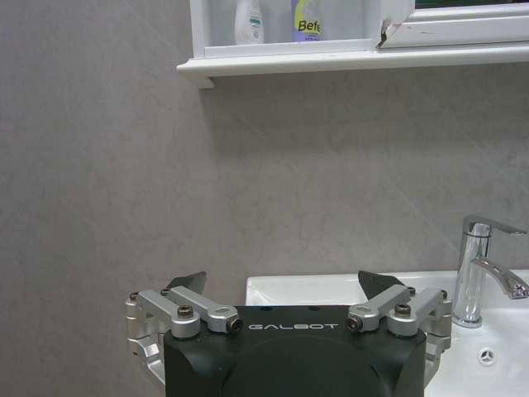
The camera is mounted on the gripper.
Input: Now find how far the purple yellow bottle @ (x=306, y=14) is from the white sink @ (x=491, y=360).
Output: 62.3 cm
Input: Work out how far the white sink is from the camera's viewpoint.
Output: 52.1 cm
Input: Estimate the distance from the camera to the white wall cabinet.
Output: 57.0 cm
